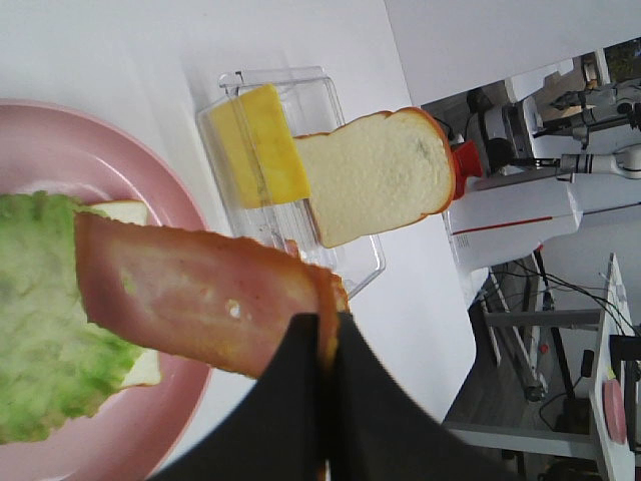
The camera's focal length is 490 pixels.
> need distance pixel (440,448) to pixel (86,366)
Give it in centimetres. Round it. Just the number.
24
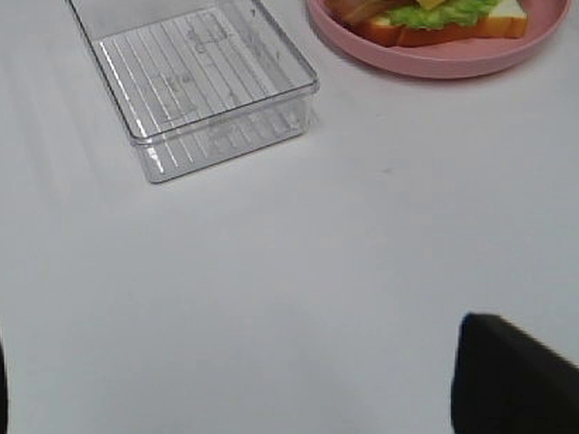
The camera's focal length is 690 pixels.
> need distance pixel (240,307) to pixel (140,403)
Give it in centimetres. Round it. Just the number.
8
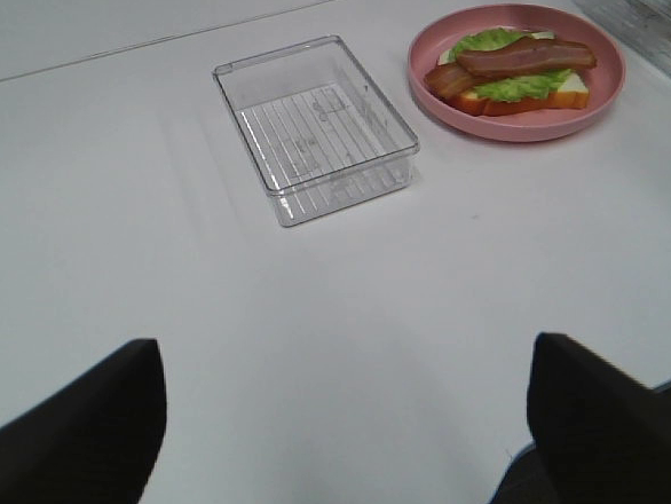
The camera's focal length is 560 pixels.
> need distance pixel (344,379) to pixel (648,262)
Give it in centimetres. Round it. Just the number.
25
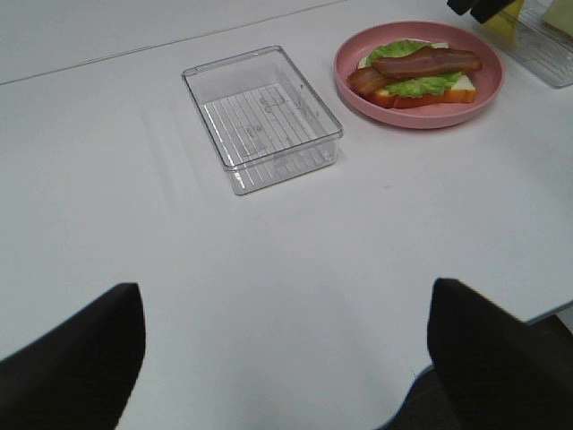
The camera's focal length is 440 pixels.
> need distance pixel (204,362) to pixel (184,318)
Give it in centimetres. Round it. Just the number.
4
